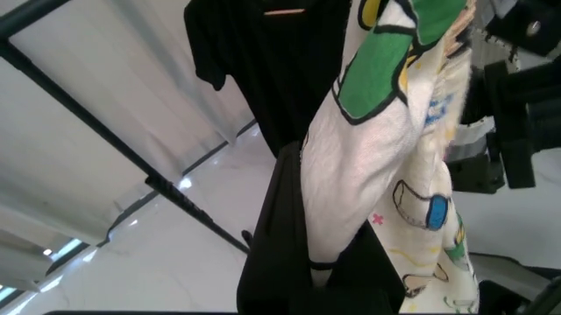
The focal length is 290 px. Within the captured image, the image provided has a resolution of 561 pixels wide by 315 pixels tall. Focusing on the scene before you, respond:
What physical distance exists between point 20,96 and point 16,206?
49.1 centimetres

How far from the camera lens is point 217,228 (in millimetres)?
901

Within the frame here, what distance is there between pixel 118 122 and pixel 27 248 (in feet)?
2.733

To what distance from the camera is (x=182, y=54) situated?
1347 mm

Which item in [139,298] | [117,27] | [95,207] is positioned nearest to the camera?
[117,27]

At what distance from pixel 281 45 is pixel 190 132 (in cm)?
111.9

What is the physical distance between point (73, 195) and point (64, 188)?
0.060m

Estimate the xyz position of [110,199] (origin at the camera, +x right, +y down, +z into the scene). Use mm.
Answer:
(-952, 224, 1583)

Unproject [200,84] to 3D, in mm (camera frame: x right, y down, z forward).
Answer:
(-408, -390, 1468)

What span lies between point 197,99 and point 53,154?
70.4 cm

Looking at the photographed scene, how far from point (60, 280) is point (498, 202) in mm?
2161

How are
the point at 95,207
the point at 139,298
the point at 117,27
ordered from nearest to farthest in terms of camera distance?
1. the point at 117,27
2. the point at 139,298
3. the point at 95,207

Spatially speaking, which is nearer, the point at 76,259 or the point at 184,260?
the point at 184,260

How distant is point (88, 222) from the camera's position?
59.58 inches

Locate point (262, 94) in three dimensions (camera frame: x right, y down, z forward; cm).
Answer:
(-4.4, -17.2, 75.7)

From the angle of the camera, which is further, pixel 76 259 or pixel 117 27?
pixel 76 259

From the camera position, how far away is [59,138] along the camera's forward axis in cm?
125.7

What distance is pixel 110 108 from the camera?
4.304 ft

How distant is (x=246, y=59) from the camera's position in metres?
0.674

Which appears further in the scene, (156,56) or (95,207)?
(95,207)

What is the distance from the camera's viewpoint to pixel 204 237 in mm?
1426

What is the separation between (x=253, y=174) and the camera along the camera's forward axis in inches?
61.19

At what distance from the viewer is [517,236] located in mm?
997
